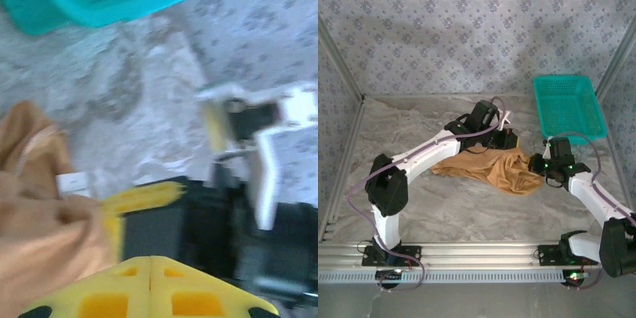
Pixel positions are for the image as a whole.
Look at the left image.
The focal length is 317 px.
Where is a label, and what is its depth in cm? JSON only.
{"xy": [74, 183], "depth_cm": 28.0}
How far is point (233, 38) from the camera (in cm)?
52.0
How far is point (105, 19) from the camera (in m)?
0.245
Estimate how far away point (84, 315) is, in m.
0.068
